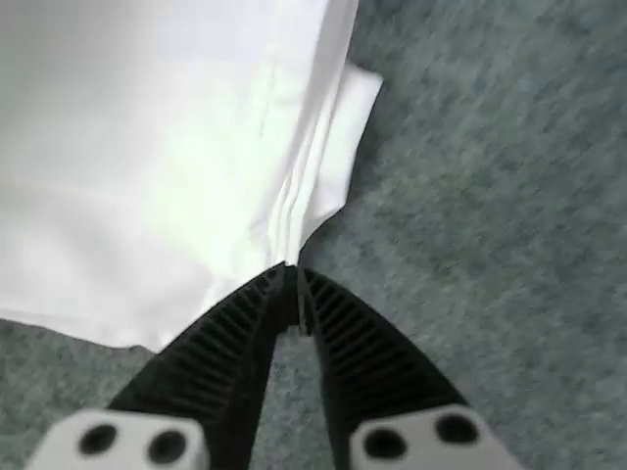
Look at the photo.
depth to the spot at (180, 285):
18.9 centimetres
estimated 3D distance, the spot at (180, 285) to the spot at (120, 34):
10.0 centimetres
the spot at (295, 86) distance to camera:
16.8 centimetres
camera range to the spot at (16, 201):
17.6 centimetres
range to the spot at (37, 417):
19.8 centimetres
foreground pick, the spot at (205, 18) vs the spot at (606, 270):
The spot at (205, 18)
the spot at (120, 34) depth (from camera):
16.6 centimetres
